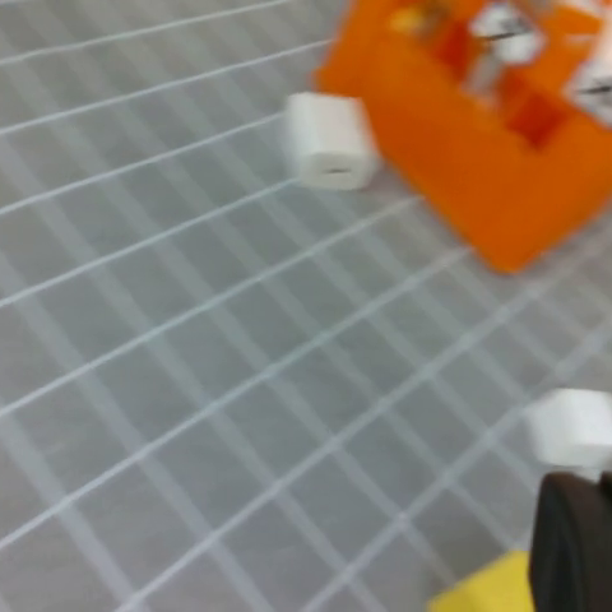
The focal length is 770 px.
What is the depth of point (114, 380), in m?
0.353
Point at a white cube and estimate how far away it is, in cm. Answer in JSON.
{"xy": [332, 149], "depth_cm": 46.5}
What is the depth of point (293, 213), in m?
0.458
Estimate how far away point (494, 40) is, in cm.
43.6
